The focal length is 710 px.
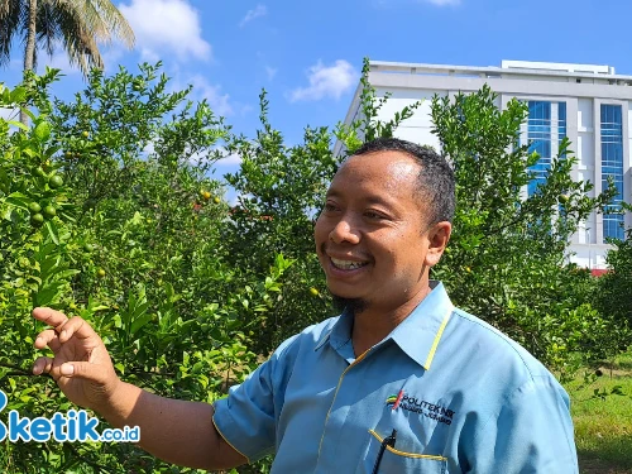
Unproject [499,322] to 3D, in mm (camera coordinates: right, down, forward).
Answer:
(1136, 531, 4420)

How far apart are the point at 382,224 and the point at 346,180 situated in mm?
125

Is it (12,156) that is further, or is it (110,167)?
(110,167)

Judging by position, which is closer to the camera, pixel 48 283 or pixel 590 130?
pixel 48 283

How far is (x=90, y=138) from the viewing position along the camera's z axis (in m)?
5.29

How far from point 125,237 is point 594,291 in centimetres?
563

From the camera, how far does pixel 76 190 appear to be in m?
5.26

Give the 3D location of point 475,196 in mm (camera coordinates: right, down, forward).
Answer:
(1050, -266, 4695)

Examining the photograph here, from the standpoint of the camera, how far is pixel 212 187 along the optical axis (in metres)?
6.84

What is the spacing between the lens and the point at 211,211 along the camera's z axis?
7521 millimetres

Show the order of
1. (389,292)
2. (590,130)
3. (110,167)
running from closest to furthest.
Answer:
(389,292) → (110,167) → (590,130)

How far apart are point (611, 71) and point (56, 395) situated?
57.2 metres

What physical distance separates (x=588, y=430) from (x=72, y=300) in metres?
6.31

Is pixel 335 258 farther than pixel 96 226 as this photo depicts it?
No

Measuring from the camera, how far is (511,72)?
4911 cm

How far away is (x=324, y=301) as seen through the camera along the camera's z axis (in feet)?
13.9

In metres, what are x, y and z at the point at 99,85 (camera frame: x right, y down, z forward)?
(-1.77, -1.24, 5.76)

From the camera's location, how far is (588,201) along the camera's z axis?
5235 mm

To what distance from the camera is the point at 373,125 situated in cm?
476

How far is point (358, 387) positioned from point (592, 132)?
52214mm

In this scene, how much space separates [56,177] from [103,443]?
0.85 metres

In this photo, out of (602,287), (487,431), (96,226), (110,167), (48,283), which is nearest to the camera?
(487,431)

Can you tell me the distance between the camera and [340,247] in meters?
1.43
